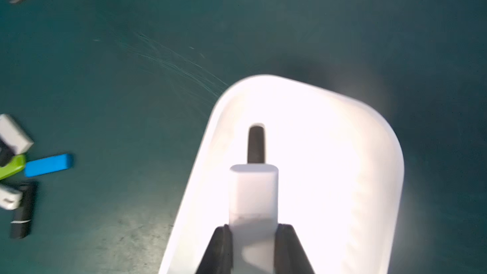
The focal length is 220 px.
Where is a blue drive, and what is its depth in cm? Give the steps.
Pixel: (57, 163)
Edges: (24, 170), (72, 160)
Span in pixels = √((72 − 24)² + (170 − 160)²) = 49 px
Real span ≈ 6.0 cm
Depth = focal length × real span ÷ span in pixels = 220 × 6.0 ÷ 49 = 26.9 cm
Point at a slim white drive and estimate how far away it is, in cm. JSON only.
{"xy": [3, 126], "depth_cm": 28.4}
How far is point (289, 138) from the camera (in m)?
0.254
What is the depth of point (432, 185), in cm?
23.8
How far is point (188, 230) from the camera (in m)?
0.201
